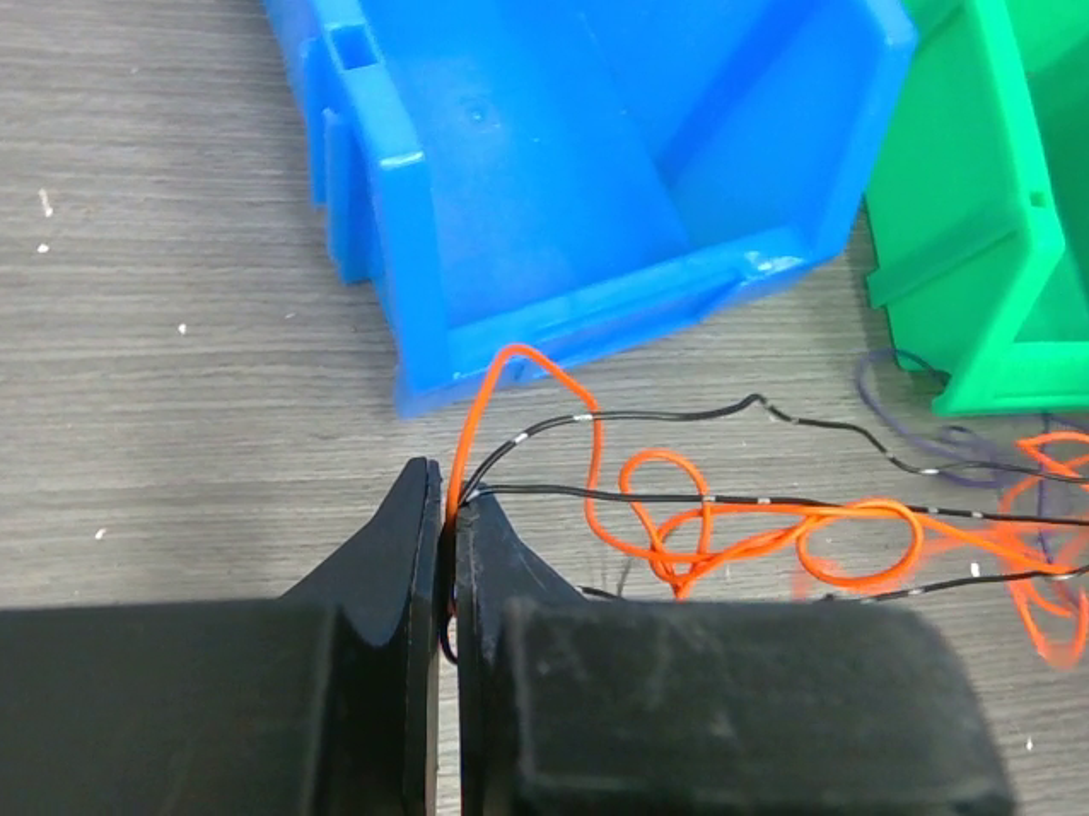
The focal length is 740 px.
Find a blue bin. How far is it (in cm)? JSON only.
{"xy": [593, 157], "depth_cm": 29.7}
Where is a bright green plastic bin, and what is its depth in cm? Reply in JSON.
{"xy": [1030, 183], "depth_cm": 23.1}
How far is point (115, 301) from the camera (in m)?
0.251
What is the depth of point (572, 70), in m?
0.306
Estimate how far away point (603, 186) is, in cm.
29.4
